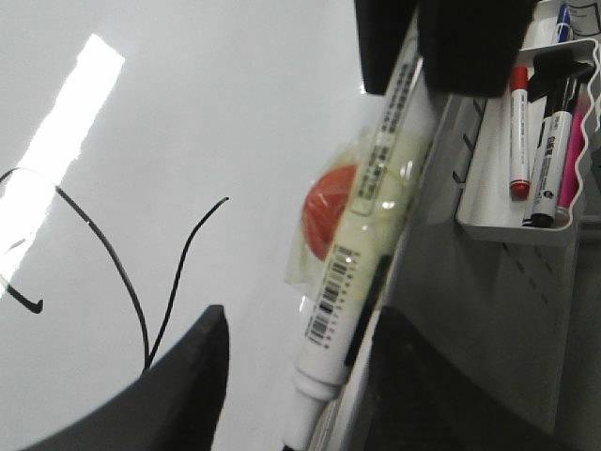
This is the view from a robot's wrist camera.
Up or down from the gripper's aim in the wrist cam: how far to the white marker at (374,218)? I need it in m. Use a full sentence.

Aligning the fingers with the white marker at (374,218), as seen in the wrist camera, takes a vertical move of 0.032 metres up.

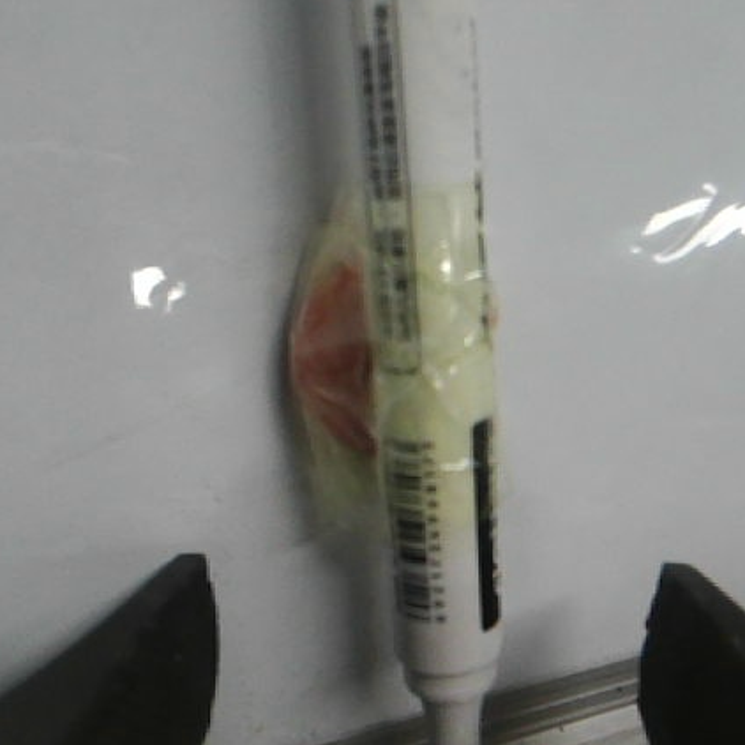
Up or down from the gripper's aim in the wrist cam: how far to the white marker at (413,29)? I need it in m. Use a full sentence.

Aligning the fingers with the white marker at (413,29), as seen in the wrist camera, takes a vertical move of 0.073 metres up.

